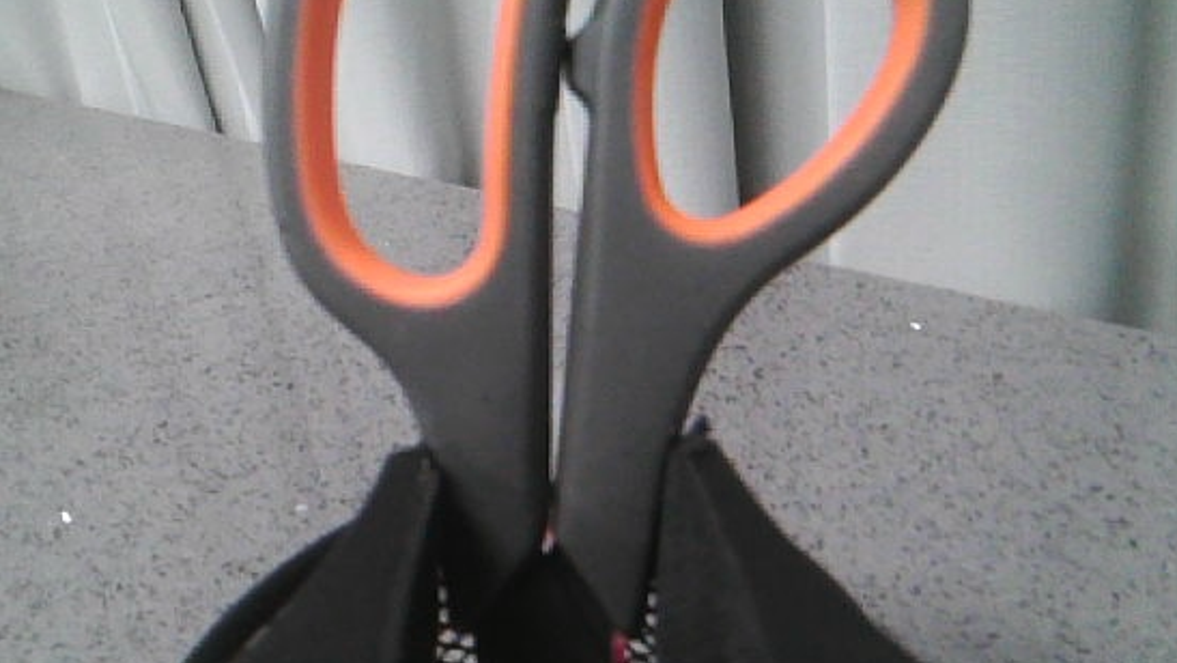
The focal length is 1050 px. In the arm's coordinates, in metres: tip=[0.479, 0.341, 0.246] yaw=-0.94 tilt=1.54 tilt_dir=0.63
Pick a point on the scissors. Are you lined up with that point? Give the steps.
Scissors: at (614, 252)
Going straight down, the gripper lands at: (562, 526)
Gap right in the picture ≈ 0.010 m
Gap up in the picture ≈ 0.012 m
Picture right, in the arm's axes = (cos(yaw), sin(yaw)) = (cos(-0.94), sin(-0.94)) = (0.590, -0.808)
Picture up, in the arm's axes = (-sin(yaw), cos(yaw)) = (0.808, 0.590)
Move = gap right × picture right + gap up × picture up = 0.010 × (0.590, -0.808) + 0.012 × (0.808, 0.590) = (0.016, -0.001) m
New position = tip + move = (0.479, 0.341) + (0.016, -0.001) = (0.495, 0.340) m
Length of the move = √(0.016² + (-0.001)²) = 0.016 m
Lined up (within 0.02 m)? 0.016 < 0.02, so yes
